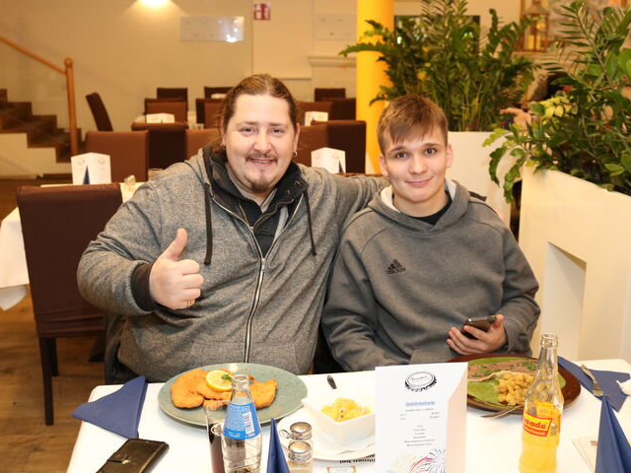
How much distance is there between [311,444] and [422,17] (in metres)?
4.22

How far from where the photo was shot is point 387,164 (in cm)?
197

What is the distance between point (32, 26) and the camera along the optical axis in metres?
10.00

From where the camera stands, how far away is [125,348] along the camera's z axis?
2010 mm

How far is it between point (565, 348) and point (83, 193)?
2.04 meters

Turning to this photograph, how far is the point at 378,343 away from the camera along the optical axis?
1993mm

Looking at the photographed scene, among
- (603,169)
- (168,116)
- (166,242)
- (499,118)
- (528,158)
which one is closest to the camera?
(166,242)

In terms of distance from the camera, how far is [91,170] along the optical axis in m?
3.70

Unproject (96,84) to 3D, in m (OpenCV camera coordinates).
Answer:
(-3.15, -2.19, 10.32)

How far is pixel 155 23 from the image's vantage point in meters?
10.4

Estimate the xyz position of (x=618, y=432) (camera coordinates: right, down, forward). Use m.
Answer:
(0.46, 0.30, 1.10)

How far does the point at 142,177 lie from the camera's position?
4.68 meters

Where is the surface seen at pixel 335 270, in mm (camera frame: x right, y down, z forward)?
(56, 94, 1985)

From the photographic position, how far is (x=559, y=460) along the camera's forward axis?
4.17 feet

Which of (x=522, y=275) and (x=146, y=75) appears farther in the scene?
(x=146, y=75)

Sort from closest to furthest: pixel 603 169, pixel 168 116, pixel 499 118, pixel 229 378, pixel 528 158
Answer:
pixel 229 378
pixel 603 169
pixel 528 158
pixel 499 118
pixel 168 116

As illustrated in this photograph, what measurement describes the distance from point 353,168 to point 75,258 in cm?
309

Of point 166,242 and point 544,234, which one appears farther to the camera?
point 544,234

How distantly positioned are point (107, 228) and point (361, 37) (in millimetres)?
4200

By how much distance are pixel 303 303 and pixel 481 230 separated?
1.75ft

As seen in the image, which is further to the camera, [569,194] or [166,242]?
[569,194]

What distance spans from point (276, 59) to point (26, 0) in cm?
356

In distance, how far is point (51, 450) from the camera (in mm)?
2774
